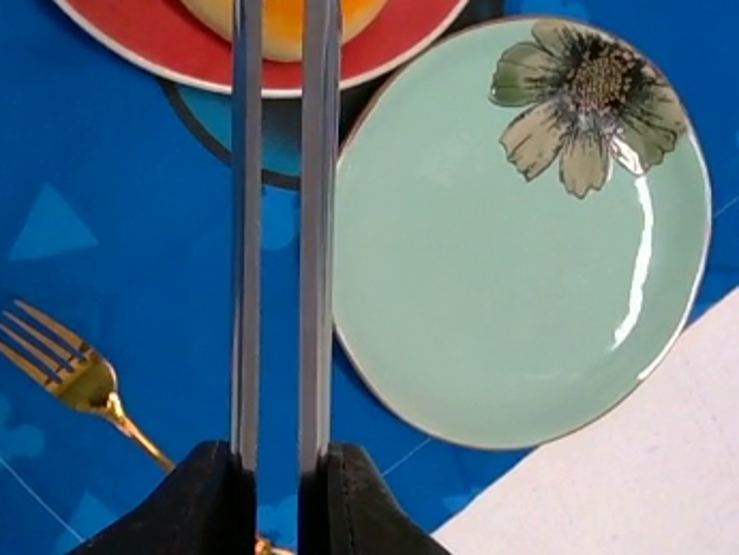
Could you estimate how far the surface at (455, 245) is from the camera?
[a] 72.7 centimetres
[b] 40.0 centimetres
b
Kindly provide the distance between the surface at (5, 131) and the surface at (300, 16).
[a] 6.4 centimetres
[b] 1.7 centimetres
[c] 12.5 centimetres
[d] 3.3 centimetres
c
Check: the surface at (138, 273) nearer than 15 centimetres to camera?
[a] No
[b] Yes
a
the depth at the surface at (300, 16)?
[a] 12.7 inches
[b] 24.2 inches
a
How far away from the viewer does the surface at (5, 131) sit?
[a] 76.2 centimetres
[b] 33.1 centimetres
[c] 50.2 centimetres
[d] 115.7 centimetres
b
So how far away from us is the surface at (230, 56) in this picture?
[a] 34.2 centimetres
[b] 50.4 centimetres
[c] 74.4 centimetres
a
